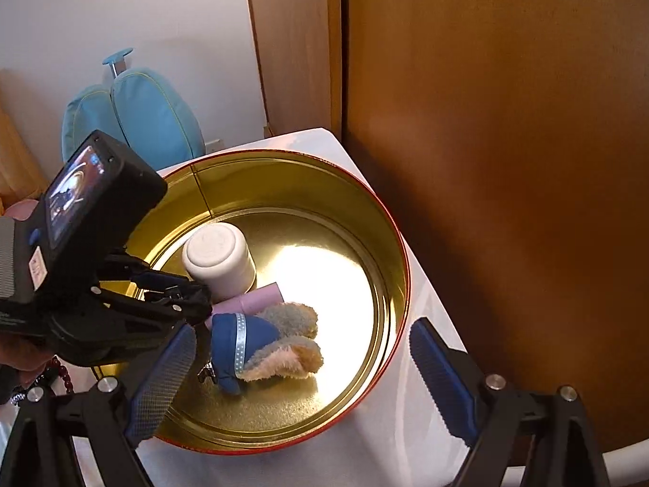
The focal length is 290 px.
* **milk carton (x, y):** Milk carton not visible
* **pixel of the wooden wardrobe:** 515,165
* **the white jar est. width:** 5.5 centimeters
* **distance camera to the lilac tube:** 24.4 centimeters
